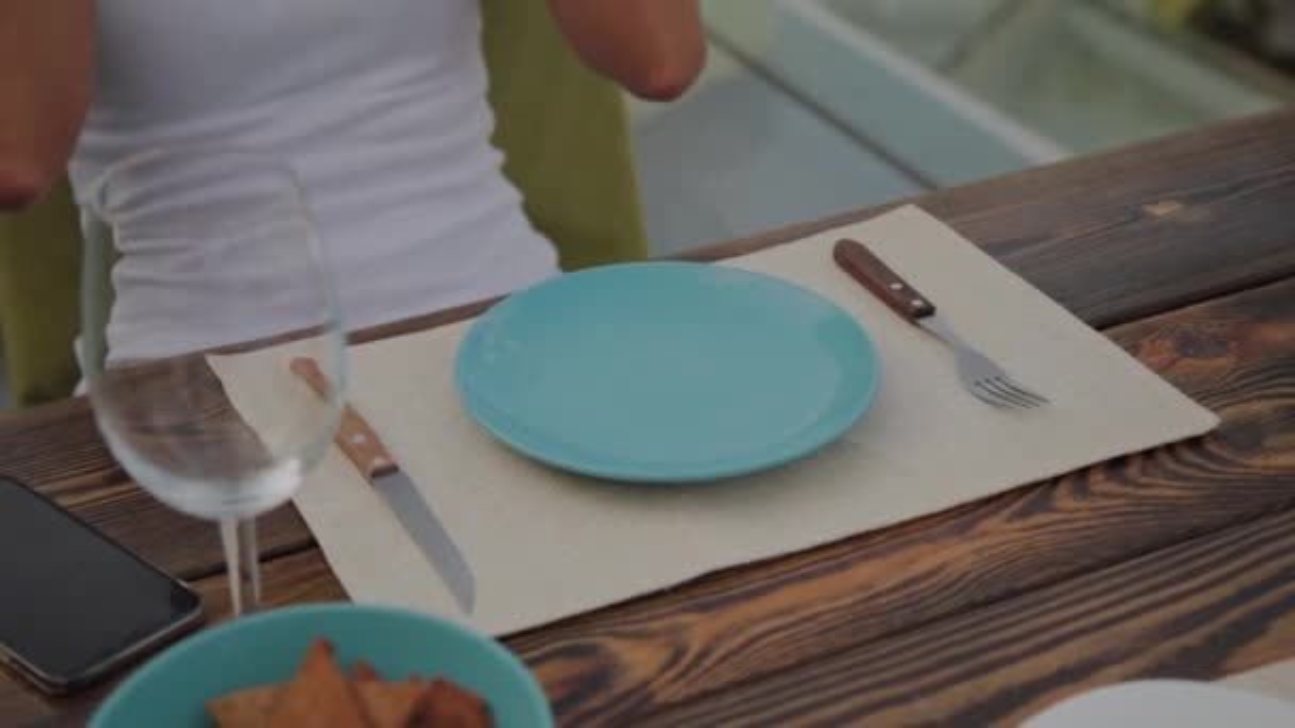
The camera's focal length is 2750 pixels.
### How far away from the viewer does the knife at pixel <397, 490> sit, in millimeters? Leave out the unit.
1292

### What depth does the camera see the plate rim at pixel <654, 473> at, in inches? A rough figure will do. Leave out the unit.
51

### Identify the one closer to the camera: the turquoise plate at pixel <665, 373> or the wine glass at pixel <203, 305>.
wine glass

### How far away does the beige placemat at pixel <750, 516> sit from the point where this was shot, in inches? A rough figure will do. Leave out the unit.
50

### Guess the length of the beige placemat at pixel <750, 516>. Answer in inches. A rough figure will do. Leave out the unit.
17

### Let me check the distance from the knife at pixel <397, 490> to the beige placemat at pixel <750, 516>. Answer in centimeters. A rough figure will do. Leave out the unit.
17

